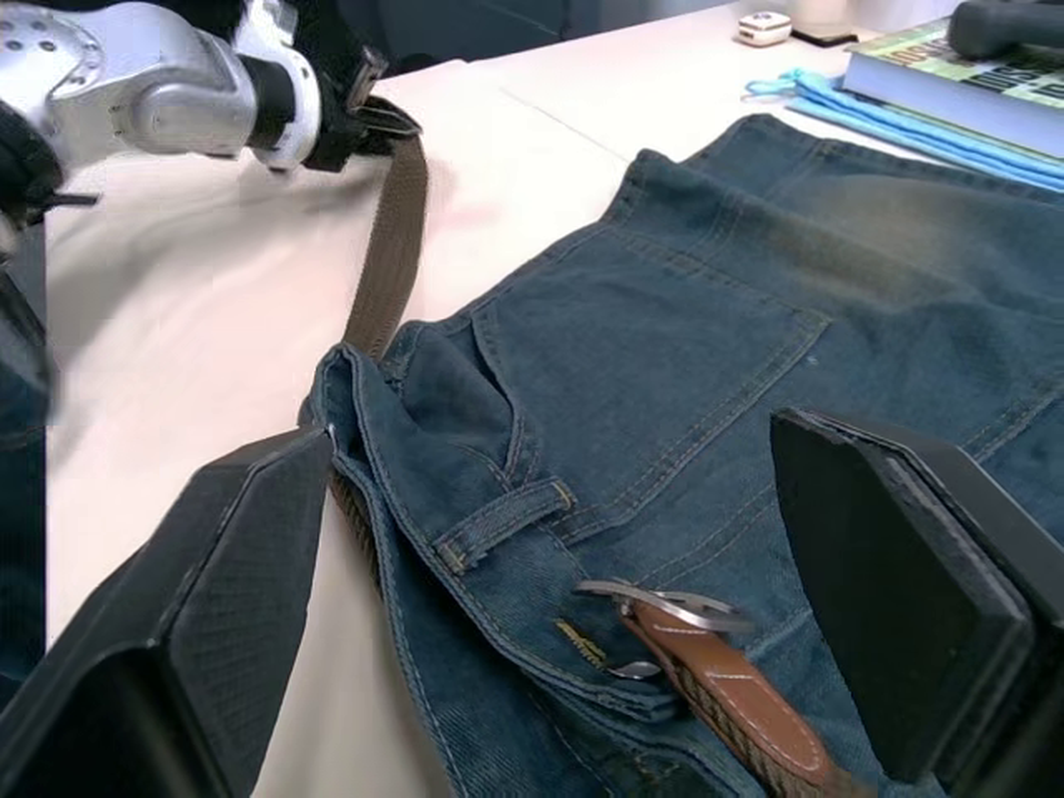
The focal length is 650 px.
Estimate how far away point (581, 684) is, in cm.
17.1
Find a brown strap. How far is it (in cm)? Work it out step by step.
Pixel: (729, 694)
Opposite edges: (717, 732), (769, 683)
Apparent span = sqrt((769 - 717)^2 + (732 - 683)^2) = 71 px
Actual span: about 1.7 cm
Depth = focal length * actual span / apparent span = 650 * 1.7 / 71 = 15.6 cm
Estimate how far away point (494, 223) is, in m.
0.424
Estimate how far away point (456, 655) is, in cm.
18.8
